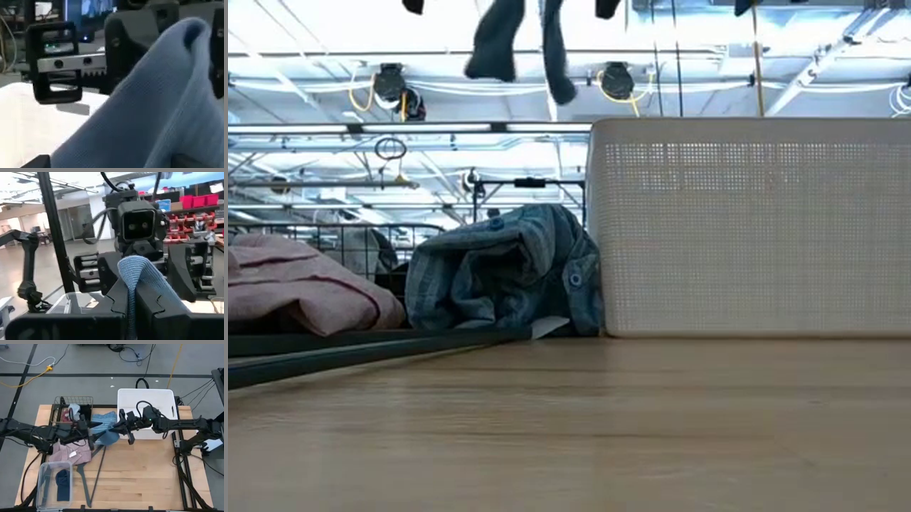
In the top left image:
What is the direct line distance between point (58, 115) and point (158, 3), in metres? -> That's roughly 0.452 m.
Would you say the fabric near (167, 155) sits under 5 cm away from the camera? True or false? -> False.
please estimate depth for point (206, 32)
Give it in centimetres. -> Roughly 12.5 cm.
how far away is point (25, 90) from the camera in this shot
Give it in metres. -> The depth is 0.618 m.
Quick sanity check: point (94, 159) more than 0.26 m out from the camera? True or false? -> False.
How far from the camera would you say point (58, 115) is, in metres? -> About 0.608 m.
